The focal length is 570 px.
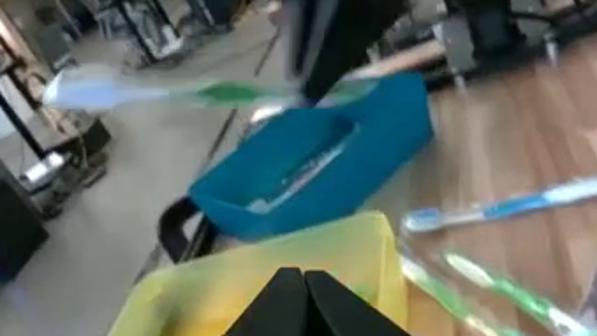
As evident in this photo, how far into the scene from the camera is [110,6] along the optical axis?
596.2 cm

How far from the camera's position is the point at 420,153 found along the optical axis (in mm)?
678

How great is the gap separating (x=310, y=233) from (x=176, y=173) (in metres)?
3.40

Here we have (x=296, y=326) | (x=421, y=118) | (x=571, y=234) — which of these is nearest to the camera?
(x=296, y=326)

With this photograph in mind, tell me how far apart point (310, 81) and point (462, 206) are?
0.27 m

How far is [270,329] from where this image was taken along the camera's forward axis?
0.255 feet

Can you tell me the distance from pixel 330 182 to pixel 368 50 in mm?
272

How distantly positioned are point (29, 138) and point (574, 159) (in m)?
5.01

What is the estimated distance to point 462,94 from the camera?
2.493ft

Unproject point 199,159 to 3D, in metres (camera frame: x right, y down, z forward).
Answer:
(-0.668, -0.056, 3.819)

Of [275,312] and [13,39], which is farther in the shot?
[13,39]

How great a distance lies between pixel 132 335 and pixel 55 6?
19.451 ft

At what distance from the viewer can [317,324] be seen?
86 mm

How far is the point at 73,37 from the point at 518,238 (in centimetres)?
605.7

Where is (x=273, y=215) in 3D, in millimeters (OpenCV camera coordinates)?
(-25, 47, 560)

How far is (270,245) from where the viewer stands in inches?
20.15

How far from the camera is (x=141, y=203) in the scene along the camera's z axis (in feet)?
11.90

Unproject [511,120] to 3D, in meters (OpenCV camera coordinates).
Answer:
(0.233, -0.051, 0.648)

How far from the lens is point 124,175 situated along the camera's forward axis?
4230 millimetres

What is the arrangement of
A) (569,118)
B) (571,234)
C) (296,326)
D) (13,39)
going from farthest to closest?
(13,39)
(569,118)
(571,234)
(296,326)

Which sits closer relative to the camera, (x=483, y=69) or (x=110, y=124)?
(x=483, y=69)

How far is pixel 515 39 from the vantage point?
29.94 inches

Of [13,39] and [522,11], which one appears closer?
[522,11]
